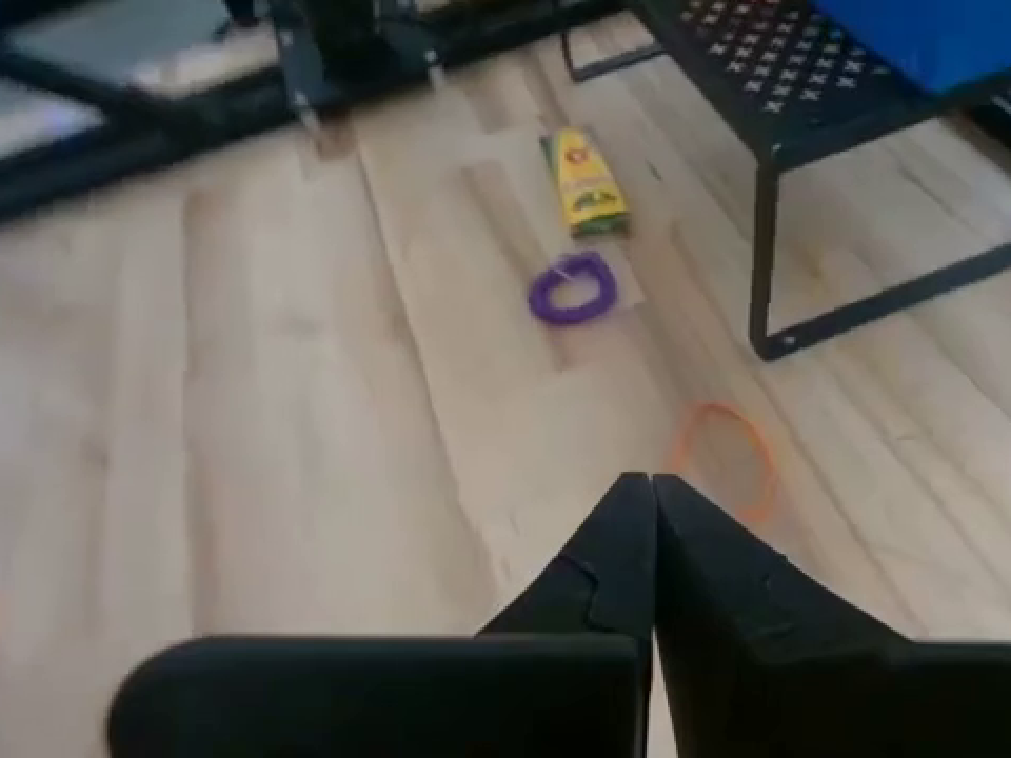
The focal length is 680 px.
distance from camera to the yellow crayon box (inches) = 17
